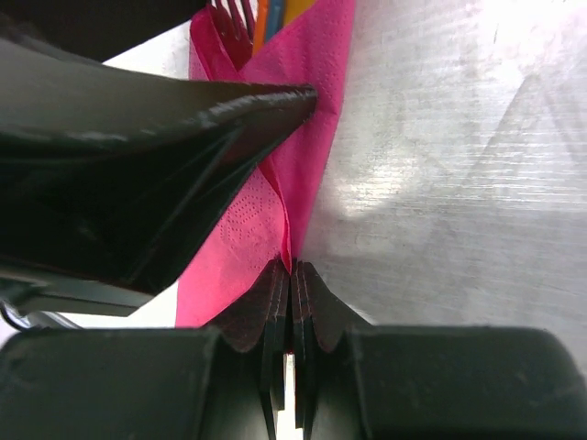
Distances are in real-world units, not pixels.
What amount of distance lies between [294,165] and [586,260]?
8.9cm

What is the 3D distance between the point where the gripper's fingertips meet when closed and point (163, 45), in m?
0.11

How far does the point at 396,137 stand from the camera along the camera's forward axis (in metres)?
0.11

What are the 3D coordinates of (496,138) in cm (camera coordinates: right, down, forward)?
(5.5, -2.1, 9.5)

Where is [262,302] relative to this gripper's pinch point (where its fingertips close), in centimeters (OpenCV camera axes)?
(-0.5, 0.3, -5.4)

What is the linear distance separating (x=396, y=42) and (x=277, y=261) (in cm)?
8.4

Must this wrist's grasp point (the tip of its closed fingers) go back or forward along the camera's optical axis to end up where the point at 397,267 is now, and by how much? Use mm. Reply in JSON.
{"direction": "back", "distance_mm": 23}

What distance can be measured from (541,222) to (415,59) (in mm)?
56

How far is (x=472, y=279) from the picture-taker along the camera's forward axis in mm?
111

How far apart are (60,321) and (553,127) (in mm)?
475

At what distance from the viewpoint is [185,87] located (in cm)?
7.5

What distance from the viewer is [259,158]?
4.53 inches

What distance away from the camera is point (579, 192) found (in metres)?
0.09

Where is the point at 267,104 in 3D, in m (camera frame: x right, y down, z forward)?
(-0.006, -0.030, 0.095)

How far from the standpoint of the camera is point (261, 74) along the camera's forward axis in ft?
0.40

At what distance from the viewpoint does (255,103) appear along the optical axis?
90mm

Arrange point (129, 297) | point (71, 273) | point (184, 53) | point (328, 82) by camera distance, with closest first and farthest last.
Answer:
point (71, 273), point (129, 297), point (328, 82), point (184, 53)

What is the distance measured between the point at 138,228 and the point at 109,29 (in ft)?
0.25

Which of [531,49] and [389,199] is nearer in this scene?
[531,49]

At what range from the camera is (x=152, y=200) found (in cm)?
8.7

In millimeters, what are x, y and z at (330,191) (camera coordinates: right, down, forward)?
(14, -10, 134)

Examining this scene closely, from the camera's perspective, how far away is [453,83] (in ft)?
0.32

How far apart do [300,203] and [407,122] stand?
4.8 centimetres

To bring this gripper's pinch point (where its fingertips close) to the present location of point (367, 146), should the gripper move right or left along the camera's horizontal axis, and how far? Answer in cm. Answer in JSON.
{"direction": "right", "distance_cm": 2.8}

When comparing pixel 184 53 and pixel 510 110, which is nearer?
pixel 510 110

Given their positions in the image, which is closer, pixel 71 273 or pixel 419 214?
pixel 71 273

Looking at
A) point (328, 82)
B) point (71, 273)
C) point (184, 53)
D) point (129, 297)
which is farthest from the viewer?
point (184, 53)
